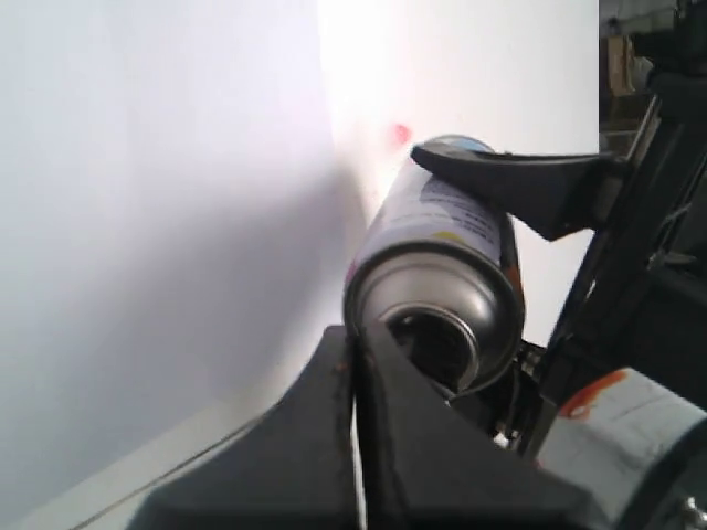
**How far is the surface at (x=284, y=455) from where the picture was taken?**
0.067 meters.

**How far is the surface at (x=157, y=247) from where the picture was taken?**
0.199 meters.

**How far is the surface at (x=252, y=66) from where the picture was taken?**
0.228 meters.

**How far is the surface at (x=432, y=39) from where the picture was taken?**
0.344 meters.

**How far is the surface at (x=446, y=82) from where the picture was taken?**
0.362 meters.

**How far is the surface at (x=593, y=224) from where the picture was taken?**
0.200 meters.

